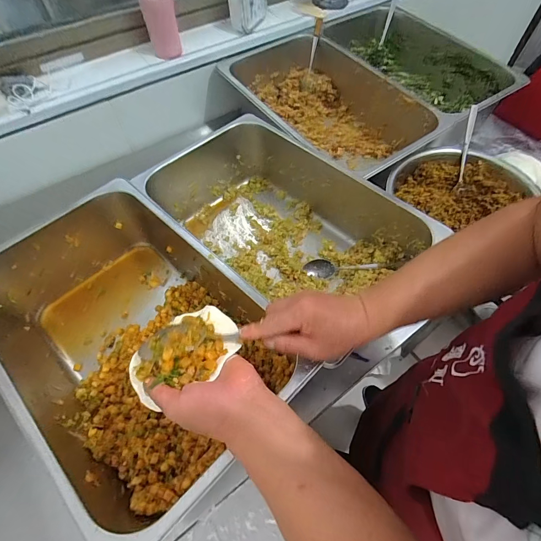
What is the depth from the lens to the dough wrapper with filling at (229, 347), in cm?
35.4
